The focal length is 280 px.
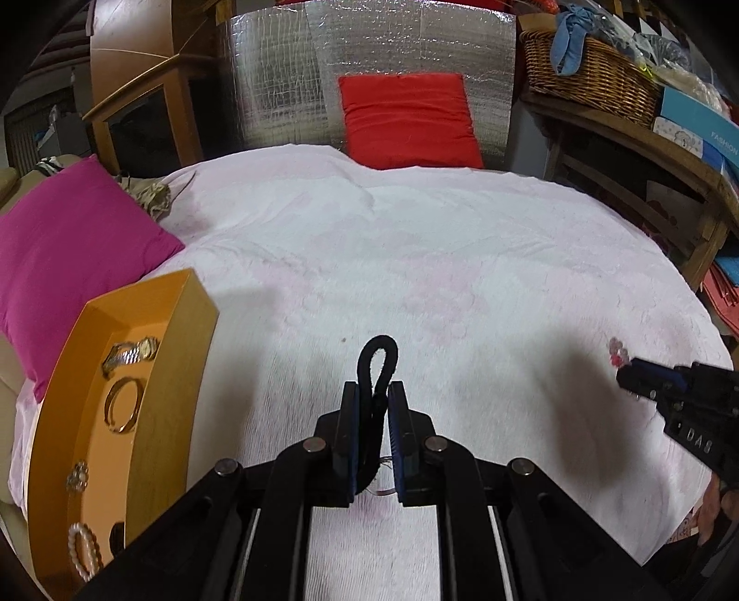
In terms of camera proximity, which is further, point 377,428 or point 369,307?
point 369,307

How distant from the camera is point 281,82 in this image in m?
0.677

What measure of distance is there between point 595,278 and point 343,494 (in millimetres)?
382

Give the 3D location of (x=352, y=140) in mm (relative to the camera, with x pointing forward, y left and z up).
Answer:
(690, 49, 502)

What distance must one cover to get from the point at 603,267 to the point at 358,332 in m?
0.359

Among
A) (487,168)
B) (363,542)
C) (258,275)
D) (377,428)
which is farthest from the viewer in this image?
(487,168)

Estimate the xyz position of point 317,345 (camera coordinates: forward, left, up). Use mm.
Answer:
(243, 45, -24)

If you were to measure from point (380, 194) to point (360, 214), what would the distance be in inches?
3.45

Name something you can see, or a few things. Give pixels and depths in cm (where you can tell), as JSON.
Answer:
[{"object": "pearl bracelet", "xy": [83, 553]}, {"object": "pink-white bedspread", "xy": [416, 259], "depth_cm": 31.2}, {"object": "gold bangle", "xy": [123, 410]}, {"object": "watch", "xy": [132, 354], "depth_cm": 22.8}, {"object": "orange tray", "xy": [180, 370], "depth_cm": 18.7}]

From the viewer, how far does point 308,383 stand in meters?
0.215

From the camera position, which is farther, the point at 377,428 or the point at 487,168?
the point at 487,168

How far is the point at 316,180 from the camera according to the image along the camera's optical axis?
1.588 feet

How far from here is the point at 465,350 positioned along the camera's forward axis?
0.228m

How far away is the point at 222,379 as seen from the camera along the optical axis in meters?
0.217

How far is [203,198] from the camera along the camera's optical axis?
0.476m

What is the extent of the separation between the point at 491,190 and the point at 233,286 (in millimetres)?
487

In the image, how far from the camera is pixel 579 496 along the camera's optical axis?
0.425 feet

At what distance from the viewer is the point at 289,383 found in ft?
0.708
